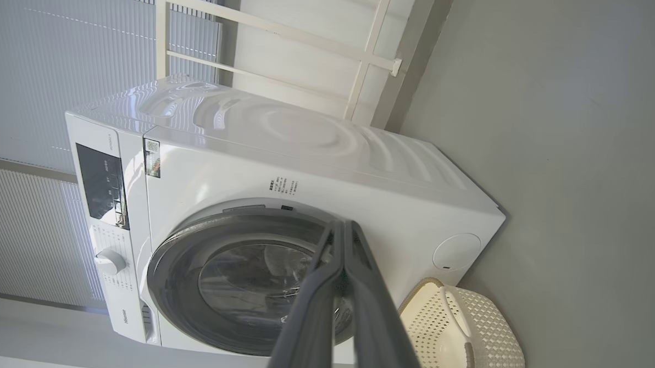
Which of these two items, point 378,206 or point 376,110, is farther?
point 376,110

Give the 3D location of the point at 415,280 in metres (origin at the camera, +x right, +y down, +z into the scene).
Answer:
(0.204, 0.223, 0.615)

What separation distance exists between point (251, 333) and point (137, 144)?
0.51 m

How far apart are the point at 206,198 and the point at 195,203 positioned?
21mm

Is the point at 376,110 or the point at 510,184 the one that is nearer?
the point at 510,184

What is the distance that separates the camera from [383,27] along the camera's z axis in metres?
1.14

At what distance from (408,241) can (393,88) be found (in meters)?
0.84

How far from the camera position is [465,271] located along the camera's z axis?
59.7cm

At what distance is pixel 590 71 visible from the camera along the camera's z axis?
43.5 cm

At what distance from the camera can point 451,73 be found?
0.92m

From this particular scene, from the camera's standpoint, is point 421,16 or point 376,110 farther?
point 376,110

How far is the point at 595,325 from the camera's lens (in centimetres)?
35.9

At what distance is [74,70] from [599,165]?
5.893 ft

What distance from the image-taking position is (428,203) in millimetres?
501

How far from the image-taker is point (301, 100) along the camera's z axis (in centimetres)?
125.0

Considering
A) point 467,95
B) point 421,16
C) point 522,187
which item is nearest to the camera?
point 522,187

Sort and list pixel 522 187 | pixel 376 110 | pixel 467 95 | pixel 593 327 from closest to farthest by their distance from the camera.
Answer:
pixel 593 327, pixel 522 187, pixel 467 95, pixel 376 110

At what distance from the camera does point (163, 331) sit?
627mm

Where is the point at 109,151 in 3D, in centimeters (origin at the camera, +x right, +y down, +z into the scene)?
(-33.5, -5.0, 41.2)

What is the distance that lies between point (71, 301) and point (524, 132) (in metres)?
2.78

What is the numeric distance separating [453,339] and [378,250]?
33.1 cm

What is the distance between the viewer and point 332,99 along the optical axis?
126.1 cm

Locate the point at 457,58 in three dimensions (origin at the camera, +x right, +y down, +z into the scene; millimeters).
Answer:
(444, -429, 897)
